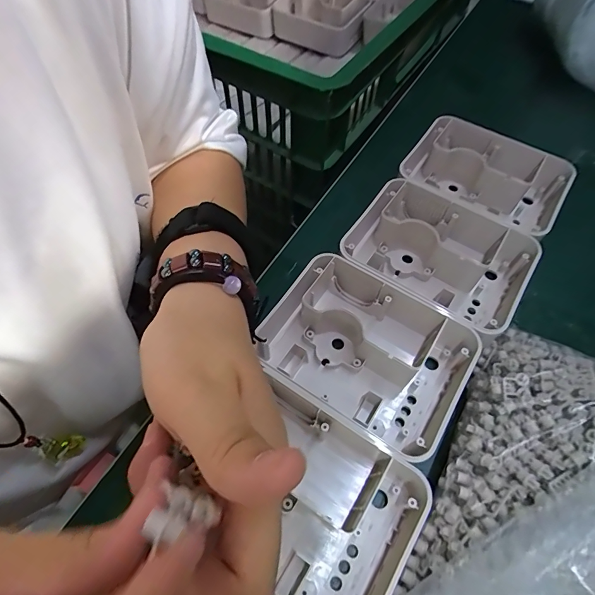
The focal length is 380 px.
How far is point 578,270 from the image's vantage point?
1.841ft

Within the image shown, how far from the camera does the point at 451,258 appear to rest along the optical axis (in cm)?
28.4

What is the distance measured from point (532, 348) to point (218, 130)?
0.263 metres

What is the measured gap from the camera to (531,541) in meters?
0.170

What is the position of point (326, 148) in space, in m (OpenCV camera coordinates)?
(0.030, -0.153, 0.394)

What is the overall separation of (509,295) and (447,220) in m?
0.076

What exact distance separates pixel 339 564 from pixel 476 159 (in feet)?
1.032

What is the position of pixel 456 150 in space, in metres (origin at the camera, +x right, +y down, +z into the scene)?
(0.138, -0.127, 0.331)

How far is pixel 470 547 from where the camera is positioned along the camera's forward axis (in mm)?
184

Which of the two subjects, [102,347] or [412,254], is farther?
[412,254]

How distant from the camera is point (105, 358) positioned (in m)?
0.204

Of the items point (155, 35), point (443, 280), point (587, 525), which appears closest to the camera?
point (587, 525)

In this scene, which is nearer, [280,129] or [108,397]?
[108,397]

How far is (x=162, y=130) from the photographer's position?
0.226 meters

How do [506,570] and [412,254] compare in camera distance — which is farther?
[412,254]

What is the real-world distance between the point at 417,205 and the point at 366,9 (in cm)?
39.6

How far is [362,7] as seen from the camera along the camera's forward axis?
54.2 cm

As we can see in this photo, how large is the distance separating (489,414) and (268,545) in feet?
0.545

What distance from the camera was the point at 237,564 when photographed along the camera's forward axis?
11.4cm

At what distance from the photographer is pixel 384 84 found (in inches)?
17.96

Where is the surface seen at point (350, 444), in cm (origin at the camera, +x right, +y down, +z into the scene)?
(3.4, 9.4, 24.5)

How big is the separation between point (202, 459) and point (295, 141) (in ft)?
1.204

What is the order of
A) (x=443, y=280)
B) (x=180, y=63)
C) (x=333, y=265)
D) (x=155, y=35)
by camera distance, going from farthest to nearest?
(x=443, y=280) → (x=333, y=265) → (x=180, y=63) → (x=155, y=35)
